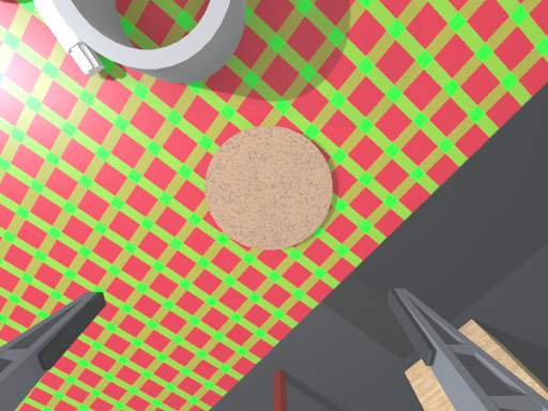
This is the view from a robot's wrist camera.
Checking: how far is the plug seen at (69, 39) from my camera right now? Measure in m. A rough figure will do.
0.16m
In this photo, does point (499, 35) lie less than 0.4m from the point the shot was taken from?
yep
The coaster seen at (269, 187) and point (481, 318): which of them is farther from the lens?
point (481, 318)
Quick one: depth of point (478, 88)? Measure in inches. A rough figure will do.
7in
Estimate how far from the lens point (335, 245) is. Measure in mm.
217mm
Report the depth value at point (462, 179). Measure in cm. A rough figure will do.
90cm
